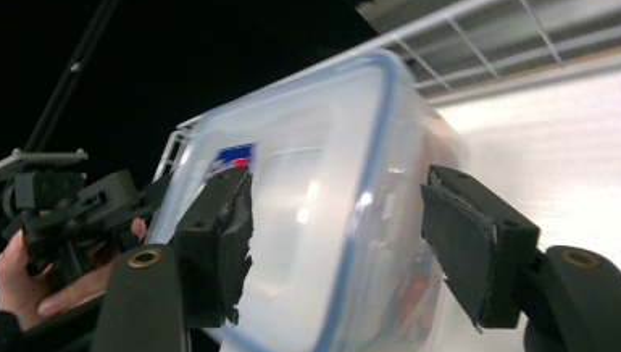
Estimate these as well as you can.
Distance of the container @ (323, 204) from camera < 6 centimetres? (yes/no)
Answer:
no
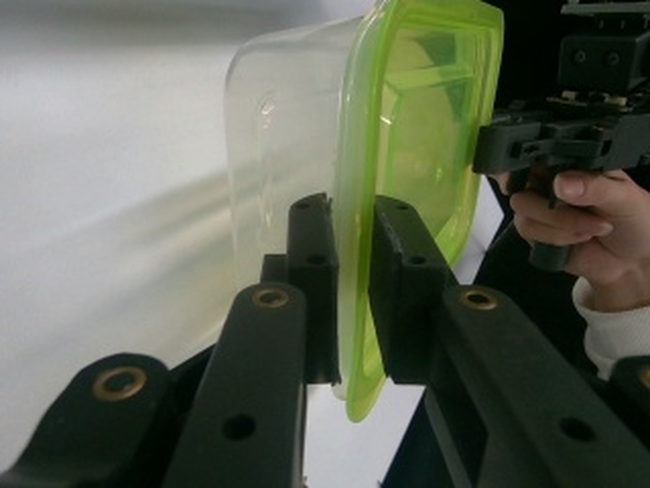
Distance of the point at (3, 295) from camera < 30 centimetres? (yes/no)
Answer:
yes
